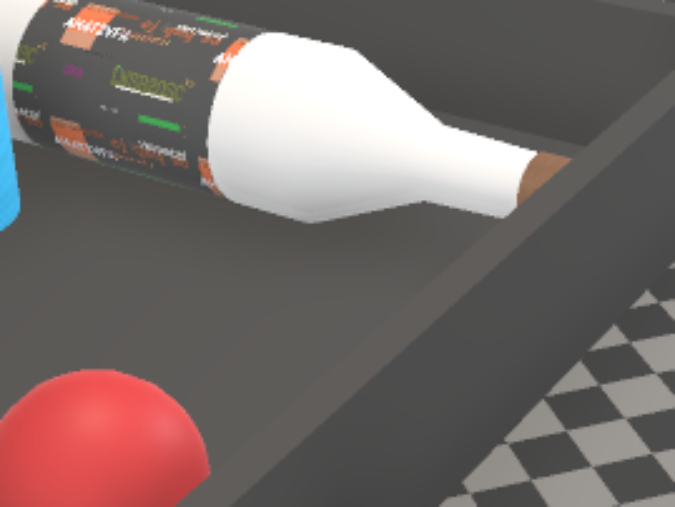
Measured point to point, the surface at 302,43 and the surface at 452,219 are 10.0cm apart.
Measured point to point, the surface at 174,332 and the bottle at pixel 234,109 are 10.1cm apart.
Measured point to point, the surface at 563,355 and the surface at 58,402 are 21.4cm apart.
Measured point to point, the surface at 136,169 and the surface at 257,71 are 8.4cm apart.
